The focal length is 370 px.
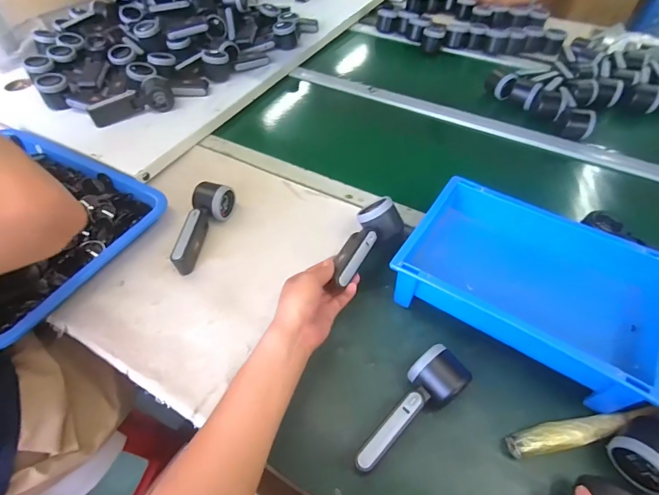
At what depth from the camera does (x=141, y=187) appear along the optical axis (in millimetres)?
638

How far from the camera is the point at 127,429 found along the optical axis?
2.407ft

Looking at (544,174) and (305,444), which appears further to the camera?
(544,174)

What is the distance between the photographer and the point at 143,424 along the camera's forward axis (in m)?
0.744

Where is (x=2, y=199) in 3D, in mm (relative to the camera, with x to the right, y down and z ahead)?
(-255, -37, 287)

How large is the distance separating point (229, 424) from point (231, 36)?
0.950 m

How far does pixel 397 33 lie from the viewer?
1.075 meters

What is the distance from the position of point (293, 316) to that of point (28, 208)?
0.257 meters

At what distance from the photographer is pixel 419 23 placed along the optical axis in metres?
1.044

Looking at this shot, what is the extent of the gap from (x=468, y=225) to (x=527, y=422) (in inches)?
11.04

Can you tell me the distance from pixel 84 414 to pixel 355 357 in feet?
1.523

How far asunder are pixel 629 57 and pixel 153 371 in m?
1.251

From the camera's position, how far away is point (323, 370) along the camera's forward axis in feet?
1.552

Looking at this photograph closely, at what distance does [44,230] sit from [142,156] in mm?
437

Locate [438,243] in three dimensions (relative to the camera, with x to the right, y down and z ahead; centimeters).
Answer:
(16.5, -0.6, 55.8)

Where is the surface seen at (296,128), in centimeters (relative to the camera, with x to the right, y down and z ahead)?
(-8.2, -29.3, 90.6)

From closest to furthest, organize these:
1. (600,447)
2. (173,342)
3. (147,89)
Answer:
(600,447), (173,342), (147,89)

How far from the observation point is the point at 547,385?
1.516 feet

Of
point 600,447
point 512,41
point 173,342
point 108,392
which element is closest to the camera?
point 600,447

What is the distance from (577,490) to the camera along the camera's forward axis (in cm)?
34.4

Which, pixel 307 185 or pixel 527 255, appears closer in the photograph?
pixel 527 255

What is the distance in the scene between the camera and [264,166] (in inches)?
28.57

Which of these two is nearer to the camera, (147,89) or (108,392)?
(108,392)
